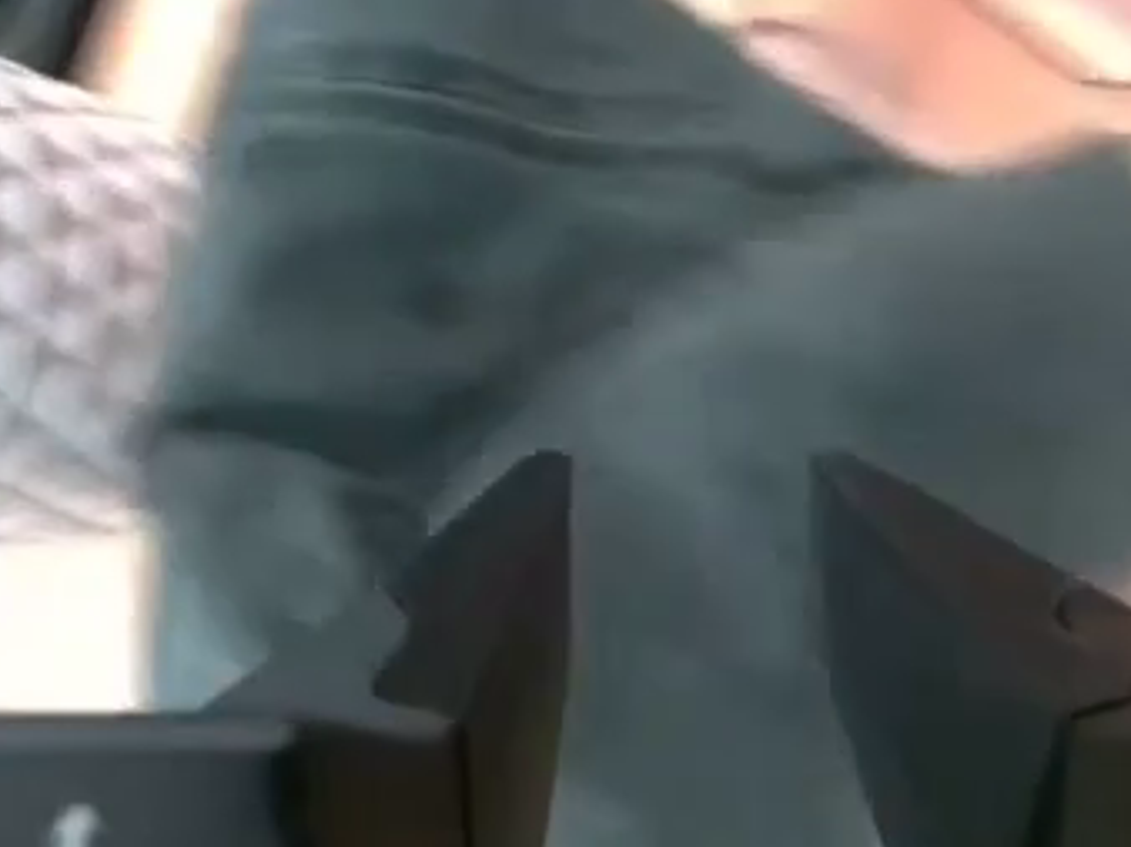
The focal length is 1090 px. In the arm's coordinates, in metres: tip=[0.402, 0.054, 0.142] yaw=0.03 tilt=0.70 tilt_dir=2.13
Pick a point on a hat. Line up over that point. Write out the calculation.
Hat: pixel (624, 279)
Going straight down, the gripper lands at: (904, 551)
Error right in the picture ≈ -0.033 m
Error up in the picture ≈ 0.044 m
Picture right, in the arm's axes = (cos(yaw), sin(yaw)) = (cos(0.03), sin(0.03)) = (1.000, 0.030)
Picture up, in the arm's axes = (-sin(yaw), cos(yaw)) = (-0.030, 1.000)
Move = error right * picture right + error up * picture up = -0.033 * (1.000, 0.030) + 0.044 * (-0.030, 1.000) = (-0.034, 0.043) m
Target = tip + move = (0.402, 0.054) + (-0.034, 0.043) = (0.368, 0.097) m
Length of the move = sqrt((-0.034)^2 + 0.043^2) = 0.055 m
Lined up to begin with (within 0.02 m)? 0.055 >= 0.02, so no
